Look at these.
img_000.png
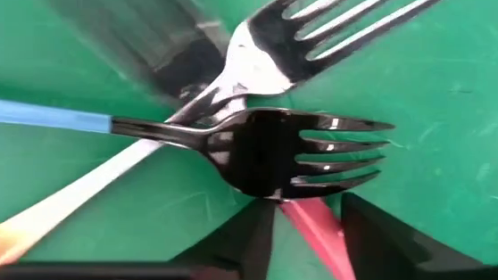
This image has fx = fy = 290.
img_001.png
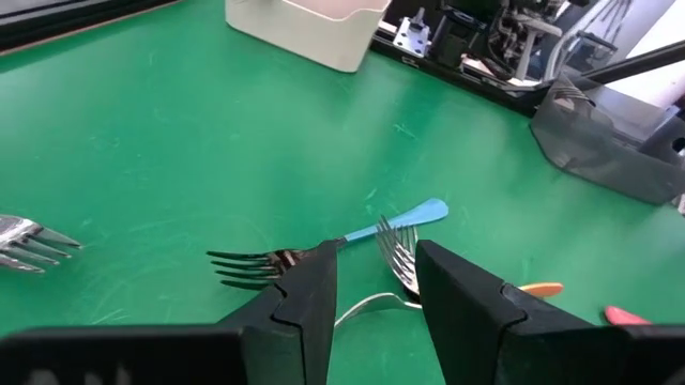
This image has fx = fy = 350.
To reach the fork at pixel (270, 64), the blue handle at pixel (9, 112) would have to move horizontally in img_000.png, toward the right.
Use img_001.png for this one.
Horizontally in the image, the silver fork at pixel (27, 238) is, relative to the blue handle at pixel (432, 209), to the left.
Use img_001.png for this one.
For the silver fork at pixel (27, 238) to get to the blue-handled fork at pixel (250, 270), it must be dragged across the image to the right.
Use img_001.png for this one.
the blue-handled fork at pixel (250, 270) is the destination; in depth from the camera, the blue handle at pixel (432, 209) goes closer
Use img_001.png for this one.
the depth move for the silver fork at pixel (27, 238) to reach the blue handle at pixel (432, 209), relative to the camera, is farther
